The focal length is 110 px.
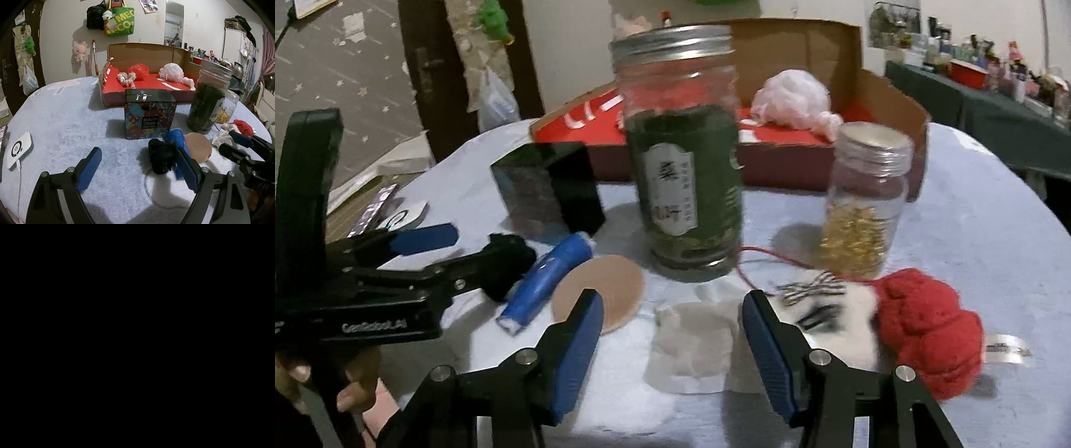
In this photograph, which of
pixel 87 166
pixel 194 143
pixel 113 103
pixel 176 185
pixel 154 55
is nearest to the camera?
pixel 87 166

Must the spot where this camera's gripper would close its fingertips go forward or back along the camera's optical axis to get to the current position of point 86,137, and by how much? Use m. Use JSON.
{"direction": "forward", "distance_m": 0.023}

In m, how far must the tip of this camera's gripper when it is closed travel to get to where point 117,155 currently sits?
0.03

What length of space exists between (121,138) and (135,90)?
7.4cm

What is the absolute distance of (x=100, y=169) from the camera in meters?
0.12

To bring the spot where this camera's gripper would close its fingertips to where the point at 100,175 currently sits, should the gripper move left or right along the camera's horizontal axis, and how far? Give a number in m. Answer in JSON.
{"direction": "left", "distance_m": 0.046}

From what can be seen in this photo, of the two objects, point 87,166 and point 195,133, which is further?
point 195,133

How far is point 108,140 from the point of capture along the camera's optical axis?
0.15 metres

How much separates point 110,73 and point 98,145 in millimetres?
256

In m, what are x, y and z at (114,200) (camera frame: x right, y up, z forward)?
(-0.026, -0.088, 0.088)

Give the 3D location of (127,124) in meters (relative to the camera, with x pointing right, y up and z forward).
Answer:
(-0.014, -0.008, 0.141)

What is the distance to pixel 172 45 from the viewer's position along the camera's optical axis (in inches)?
45.15

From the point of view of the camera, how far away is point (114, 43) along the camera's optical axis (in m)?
1.02

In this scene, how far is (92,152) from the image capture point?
0.09 metres

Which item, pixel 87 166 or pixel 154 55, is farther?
pixel 154 55

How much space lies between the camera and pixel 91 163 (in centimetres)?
8.2

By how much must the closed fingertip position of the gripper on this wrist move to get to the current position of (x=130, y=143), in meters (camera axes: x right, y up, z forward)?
(-0.010, -0.001, 0.021)

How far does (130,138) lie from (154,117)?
49mm

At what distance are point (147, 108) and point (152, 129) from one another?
3.8cm

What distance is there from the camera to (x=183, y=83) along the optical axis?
1.191ft

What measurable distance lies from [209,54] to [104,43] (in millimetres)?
1671

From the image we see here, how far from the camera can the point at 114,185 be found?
102 mm

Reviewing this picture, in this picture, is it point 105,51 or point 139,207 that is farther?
point 105,51

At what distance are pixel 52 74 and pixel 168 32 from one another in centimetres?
171.3

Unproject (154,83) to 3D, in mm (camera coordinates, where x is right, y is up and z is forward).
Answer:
(54, 119, 334)

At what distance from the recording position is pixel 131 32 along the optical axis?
876 mm

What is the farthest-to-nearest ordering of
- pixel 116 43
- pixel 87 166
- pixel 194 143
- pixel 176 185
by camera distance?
pixel 116 43 > pixel 194 143 > pixel 176 185 > pixel 87 166
